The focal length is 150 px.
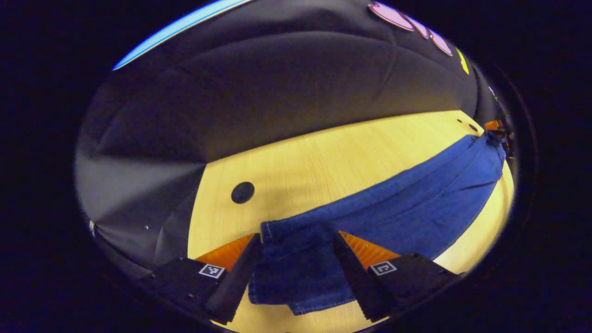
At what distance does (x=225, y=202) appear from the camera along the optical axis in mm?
283

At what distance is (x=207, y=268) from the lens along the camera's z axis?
2.50 inches

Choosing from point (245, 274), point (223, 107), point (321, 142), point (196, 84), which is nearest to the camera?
point (245, 274)

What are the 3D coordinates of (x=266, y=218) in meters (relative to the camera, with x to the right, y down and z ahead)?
(-0.051, 0.099, 0.244)

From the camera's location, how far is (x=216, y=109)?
0.214 m

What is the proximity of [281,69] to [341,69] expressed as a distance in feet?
0.328

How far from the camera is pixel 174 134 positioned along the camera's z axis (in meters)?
0.231

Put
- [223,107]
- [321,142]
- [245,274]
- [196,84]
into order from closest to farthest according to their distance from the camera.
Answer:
[245,274]
[196,84]
[223,107]
[321,142]

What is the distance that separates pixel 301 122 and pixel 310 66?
144mm

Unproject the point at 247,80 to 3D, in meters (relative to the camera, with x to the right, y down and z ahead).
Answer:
(-0.074, -0.154, 0.180)

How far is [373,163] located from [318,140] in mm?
144

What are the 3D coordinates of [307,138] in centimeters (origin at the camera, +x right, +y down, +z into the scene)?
(2.9, -8.7, 35.8)

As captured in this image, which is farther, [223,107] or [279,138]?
[279,138]

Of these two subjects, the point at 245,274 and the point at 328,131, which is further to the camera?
the point at 328,131

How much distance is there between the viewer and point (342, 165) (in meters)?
0.290

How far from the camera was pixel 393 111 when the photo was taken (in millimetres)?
308

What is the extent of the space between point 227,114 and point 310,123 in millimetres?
176

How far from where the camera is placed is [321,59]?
6.49 inches

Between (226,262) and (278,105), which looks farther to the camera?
(278,105)

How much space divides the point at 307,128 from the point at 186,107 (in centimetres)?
26.2

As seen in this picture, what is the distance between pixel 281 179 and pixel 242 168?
112 mm

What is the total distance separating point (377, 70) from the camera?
18.6 centimetres

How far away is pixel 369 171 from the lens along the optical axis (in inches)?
10.56
